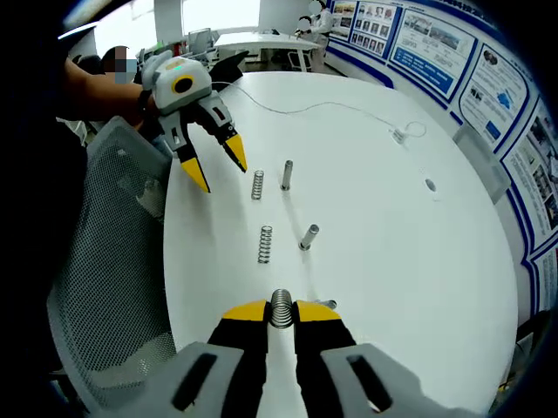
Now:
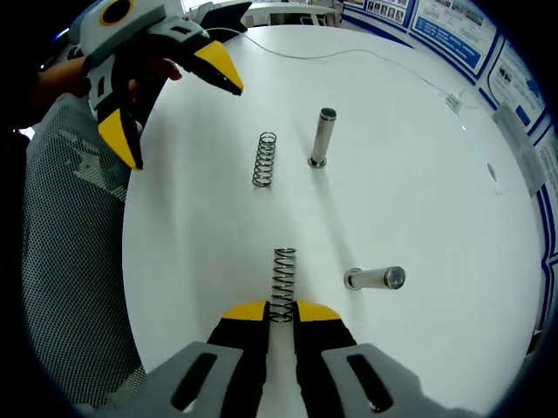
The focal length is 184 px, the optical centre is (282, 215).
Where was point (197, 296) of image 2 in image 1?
[219, 254]
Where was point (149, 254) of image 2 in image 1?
[188, 234]
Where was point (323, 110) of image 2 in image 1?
[287, 161]
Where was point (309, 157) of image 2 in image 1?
[281, 184]
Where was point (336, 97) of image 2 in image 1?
[301, 145]
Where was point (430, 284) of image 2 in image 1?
[356, 253]
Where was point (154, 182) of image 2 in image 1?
[189, 194]
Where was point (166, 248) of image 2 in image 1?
[200, 230]
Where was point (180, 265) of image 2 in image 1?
[209, 238]
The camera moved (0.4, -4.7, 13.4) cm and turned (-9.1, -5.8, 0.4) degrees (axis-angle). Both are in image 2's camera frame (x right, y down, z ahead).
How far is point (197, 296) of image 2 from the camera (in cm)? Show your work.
Same point in image 1: (219, 254)
Lens distortion: too large to triangulate
Estimated depth ≈ 12.2 cm
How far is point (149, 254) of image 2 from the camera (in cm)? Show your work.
Same point in image 1: (188, 234)
Lens distortion: too large to triangulate
Estimated depth ≈ 13.2 cm
